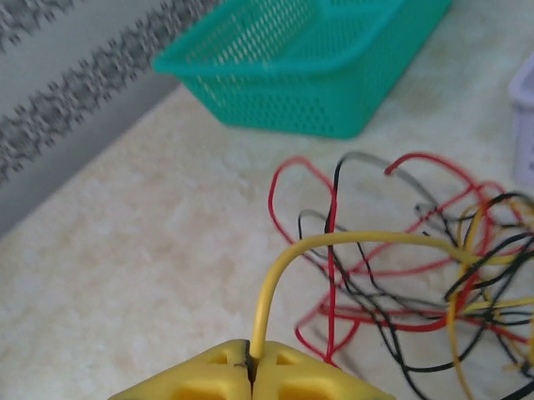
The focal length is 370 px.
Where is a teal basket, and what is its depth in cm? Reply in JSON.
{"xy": [306, 62], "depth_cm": 28.3}
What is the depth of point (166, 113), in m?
0.576
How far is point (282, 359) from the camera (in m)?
0.082
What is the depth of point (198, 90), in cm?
41.5
